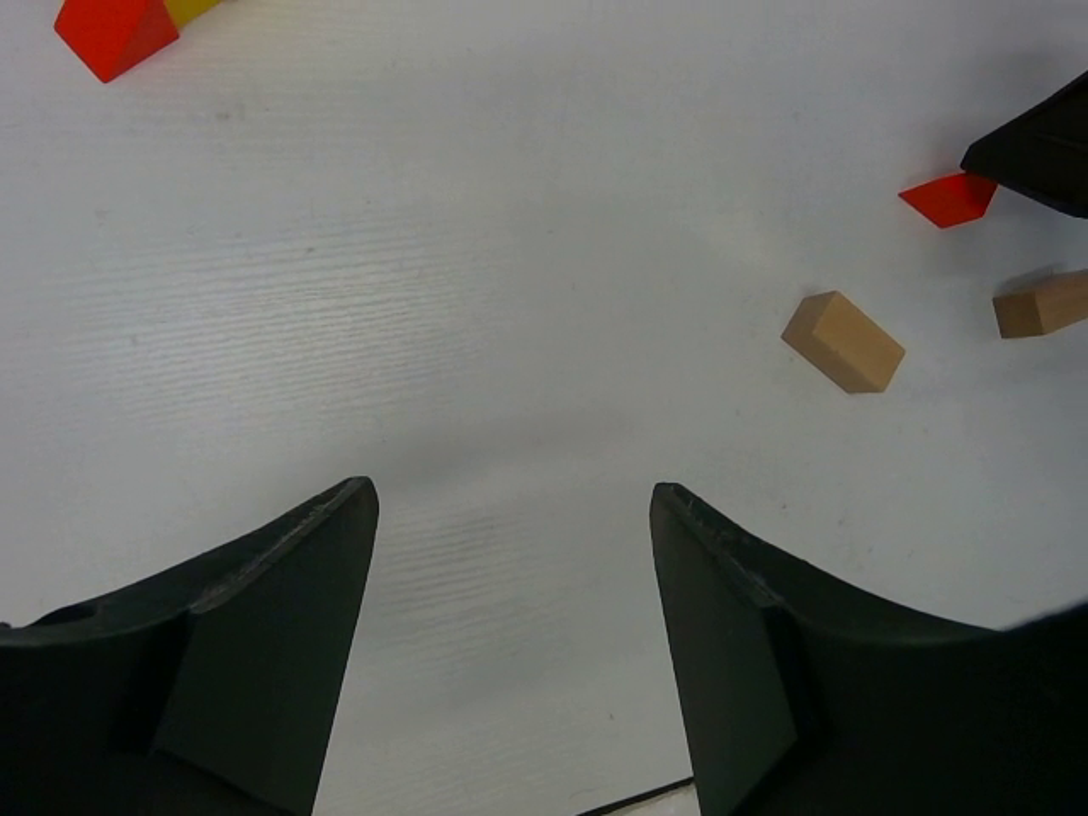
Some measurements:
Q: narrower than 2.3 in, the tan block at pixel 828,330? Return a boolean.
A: true
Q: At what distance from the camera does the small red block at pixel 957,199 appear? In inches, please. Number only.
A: 13.1
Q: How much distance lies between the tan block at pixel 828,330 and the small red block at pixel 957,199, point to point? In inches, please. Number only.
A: 4.2
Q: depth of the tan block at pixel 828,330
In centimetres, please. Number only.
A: 30.8
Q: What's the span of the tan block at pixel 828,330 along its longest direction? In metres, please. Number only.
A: 0.057
